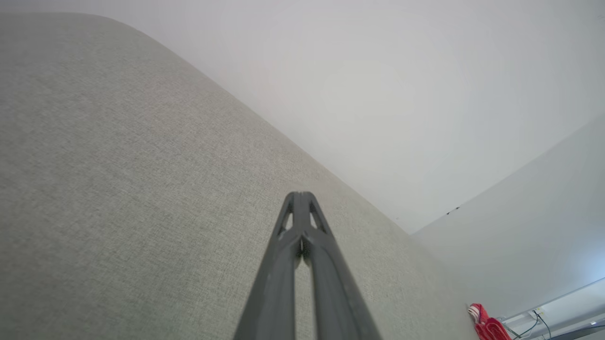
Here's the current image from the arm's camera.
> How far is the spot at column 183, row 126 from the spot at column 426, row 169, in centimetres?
Approx. 70.6 centimetres.
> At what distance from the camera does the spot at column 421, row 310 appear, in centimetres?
Approx. 35.8 centimetres.
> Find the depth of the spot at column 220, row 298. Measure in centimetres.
Approx. 18.4 centimetres.
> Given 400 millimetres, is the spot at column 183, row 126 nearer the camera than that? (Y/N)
Y.
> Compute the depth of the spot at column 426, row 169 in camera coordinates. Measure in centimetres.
Approx. 73.7 centimetres.
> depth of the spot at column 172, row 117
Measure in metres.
Approx. 0.289 metres.
